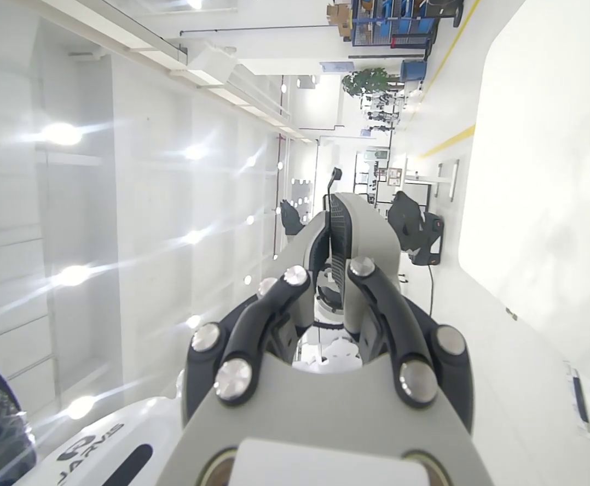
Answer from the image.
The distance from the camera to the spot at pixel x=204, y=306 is 6.20 m.
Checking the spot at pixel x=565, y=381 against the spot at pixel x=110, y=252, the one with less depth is the spot at pixel x=565, y=381.
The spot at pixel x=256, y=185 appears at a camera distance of 7.18 m.
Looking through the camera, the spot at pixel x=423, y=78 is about 4.05 m away.
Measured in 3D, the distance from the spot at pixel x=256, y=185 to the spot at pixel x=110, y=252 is 3.74 m.
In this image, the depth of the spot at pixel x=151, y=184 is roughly 4.78 m.
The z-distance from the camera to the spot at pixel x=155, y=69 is 4.41 m.
